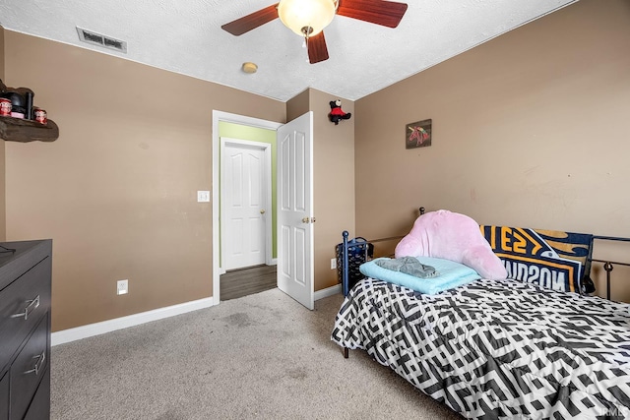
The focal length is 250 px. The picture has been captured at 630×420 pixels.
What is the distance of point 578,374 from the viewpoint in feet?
2.93

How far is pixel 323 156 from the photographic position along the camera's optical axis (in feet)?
9.56

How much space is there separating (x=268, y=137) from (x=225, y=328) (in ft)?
10.2

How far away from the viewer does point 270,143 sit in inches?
171

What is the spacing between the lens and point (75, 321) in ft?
6.77

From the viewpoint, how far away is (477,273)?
1.75 m

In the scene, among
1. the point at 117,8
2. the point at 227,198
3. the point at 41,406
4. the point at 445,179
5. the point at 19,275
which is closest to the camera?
the point at 19,275

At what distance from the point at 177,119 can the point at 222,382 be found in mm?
2323

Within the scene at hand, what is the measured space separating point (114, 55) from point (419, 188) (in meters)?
3.03

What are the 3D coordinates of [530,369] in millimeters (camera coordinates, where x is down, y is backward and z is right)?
(635, -995, 856)

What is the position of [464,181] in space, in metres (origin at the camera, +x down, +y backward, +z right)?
(-0.25, -2.16, 1.29)

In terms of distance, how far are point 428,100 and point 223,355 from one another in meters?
2.81

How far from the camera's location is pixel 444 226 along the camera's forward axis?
2.00 metres

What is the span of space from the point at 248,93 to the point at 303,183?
1.27 metres

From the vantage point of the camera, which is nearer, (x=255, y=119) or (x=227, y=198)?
(x=255, y=119)

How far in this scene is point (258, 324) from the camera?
2.31m

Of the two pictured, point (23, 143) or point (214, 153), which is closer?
point (23, 143)

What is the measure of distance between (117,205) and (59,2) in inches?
56.3

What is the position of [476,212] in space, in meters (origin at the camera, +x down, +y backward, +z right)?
(0.02, -2.09, 1.35)

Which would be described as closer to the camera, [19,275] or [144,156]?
[19,275]

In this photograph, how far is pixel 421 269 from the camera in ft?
5.37

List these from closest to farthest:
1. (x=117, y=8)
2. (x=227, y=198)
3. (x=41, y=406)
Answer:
1. (x=41, y=406)
2. (x=117, y=8)
3. (x=227, y=198)

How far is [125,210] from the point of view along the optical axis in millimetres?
2254
